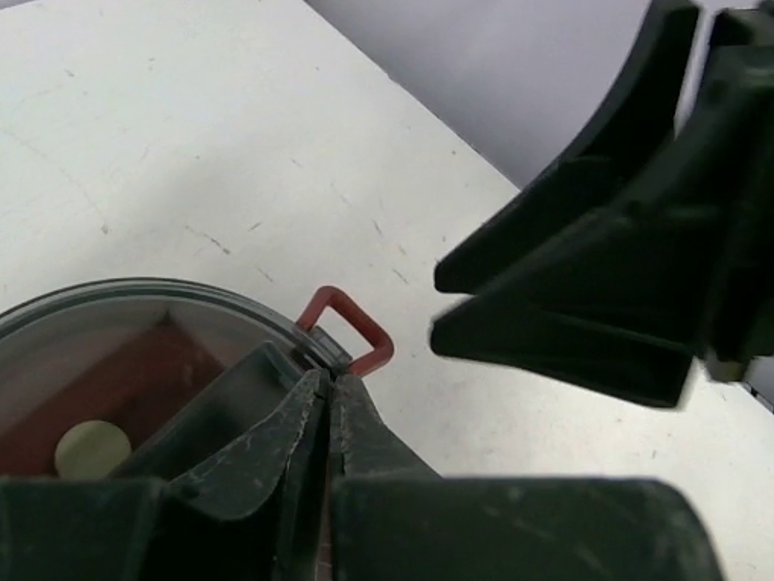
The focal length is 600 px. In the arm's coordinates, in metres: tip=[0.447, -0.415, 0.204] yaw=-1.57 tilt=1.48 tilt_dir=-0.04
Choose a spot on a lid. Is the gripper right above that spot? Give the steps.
Lid: pixel (84, 371)
Going straight down, the gripper lands at: (187, 549)
Error right in the image ≈ -0.060 m
Error up in the image ≈ 0.019 m
Image right, in the arm's axes = (cos(yaw), sin(yaw)) = (cos(-1.57), sin(-1.57)) = (0.001, -1.000)
Image up, in the arm's axes = (-sin(yaw), cos(yaw)) = (1.000, 0.001)
Move = error right · image right + error up · image up = -0.060 · (0.001, -1.000) + 0.019 · (1.000, 0.001) = (0.019, 0.060) m
Target = tip + move = (0.447, -0.415) + (0.019, 0.060) = (0.466, -0.355) m
Distance to move = √(0.019² + 0.060²) = 0.063 m
Lined up (within 0.02 m)? 0.063 ≥ 0.02, so no
